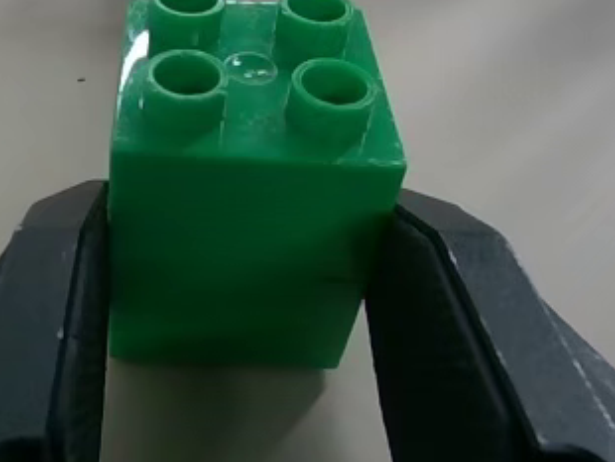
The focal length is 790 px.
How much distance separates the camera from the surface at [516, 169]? around 5.5 in
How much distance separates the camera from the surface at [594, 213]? around 5.3 in
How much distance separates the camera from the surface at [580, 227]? around 5.2 in
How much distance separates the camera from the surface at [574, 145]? around 5.9 in
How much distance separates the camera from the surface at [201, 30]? around 3.7 in
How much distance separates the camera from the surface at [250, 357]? around 4.1 in
